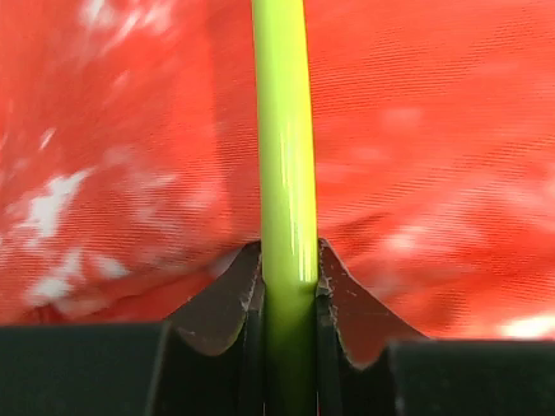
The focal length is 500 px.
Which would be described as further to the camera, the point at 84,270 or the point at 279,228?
the point at 84,270

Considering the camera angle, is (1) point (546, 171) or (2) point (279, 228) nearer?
(2) point (279, 228)

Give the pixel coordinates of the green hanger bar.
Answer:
[285,196]

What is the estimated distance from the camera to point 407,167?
15.0 centimetres

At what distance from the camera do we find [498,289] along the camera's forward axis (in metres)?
0.15

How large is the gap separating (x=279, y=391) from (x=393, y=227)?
6.6 cm

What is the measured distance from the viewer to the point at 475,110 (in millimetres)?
152

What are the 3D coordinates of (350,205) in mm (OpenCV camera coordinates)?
(22, -1, 149)

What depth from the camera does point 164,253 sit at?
0.15 metres

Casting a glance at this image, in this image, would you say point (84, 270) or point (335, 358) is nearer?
point (335, 358)

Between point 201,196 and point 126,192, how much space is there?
0.078 feet

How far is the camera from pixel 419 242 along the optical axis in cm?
14.9

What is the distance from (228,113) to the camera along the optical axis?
5.95 inches

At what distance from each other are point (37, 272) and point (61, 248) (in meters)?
0.01

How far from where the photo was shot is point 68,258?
0.15m

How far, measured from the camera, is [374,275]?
0.15m

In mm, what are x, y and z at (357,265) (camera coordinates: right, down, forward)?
(24, 17, 147)

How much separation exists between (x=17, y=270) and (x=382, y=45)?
0.13 metres
